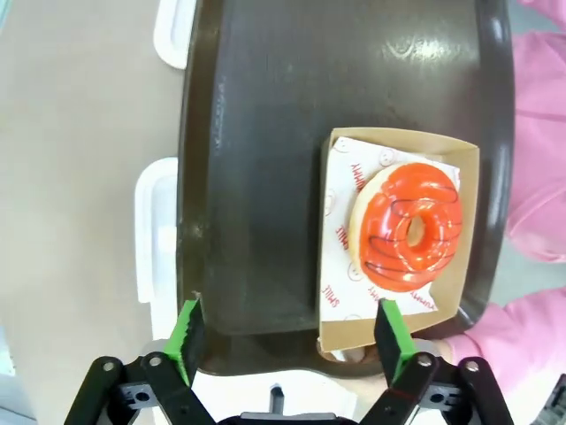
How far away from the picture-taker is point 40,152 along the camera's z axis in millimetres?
320

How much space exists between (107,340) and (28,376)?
19.6 cm

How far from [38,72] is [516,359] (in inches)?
25.17

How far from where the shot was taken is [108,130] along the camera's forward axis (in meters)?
0.342

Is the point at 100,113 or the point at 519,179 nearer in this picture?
the point at 100,113

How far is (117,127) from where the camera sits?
0.344m

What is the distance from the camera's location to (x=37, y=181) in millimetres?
326

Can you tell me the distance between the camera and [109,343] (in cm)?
39.4

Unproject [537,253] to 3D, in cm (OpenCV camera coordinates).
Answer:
(40.5, 5.4, 39.7)

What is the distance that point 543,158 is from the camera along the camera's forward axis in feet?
1.103

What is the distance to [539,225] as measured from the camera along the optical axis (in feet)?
1.183

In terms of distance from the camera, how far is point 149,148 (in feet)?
1.183

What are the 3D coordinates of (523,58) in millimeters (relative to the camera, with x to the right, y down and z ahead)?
(375, -252, 354)

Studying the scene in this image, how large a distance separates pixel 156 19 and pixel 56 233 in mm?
296

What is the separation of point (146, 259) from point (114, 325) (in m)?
0.126

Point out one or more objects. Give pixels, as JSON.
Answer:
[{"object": "tray", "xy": [253, 150]}, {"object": "donut", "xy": [408, 226]}]
